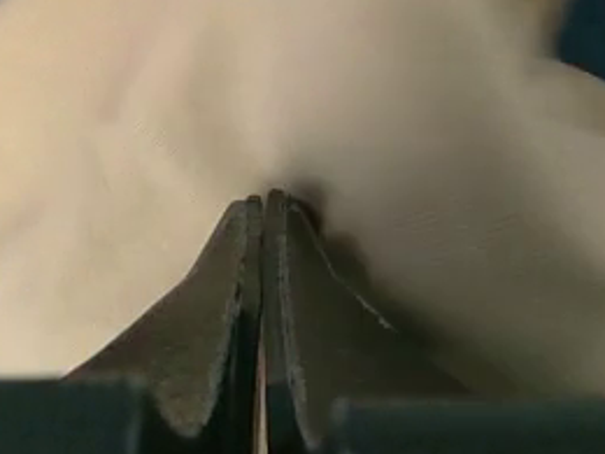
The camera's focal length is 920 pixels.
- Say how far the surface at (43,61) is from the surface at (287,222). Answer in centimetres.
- 11.3 cm.
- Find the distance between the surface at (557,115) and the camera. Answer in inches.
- 4.9 in.
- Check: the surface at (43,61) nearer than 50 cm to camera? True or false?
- True.
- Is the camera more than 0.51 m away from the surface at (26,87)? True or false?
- False.
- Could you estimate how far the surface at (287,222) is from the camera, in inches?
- 5.1 in.
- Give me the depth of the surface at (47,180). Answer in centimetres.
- 22.0 cm.
